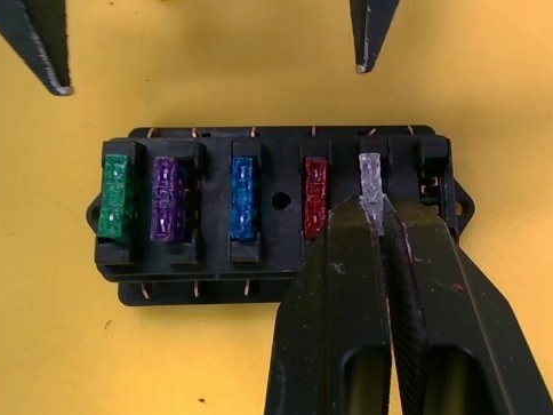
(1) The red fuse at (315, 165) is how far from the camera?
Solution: 116 millimeters.
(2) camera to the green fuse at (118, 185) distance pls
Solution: 110 millimeters.
